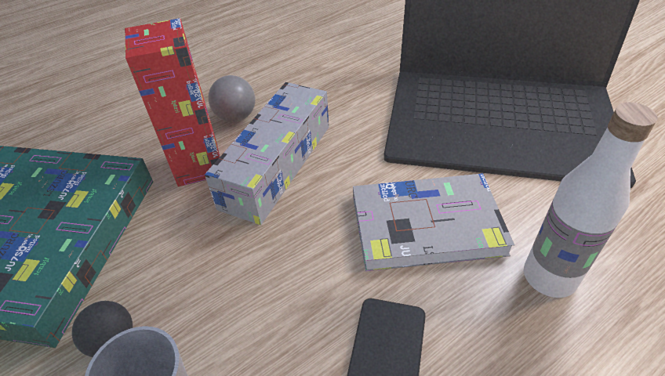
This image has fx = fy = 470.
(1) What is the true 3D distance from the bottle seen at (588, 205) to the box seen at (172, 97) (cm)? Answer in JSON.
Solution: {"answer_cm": 46.0}
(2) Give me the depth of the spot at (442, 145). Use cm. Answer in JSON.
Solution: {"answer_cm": 68.4}
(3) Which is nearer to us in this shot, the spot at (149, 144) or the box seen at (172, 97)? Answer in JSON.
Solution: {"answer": "box seen at (172, 97)"}
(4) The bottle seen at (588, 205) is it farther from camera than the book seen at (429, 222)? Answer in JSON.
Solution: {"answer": false}
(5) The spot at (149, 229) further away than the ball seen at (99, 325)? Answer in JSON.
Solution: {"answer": true}
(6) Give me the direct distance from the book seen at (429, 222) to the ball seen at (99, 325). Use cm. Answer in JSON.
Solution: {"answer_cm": 37.5}
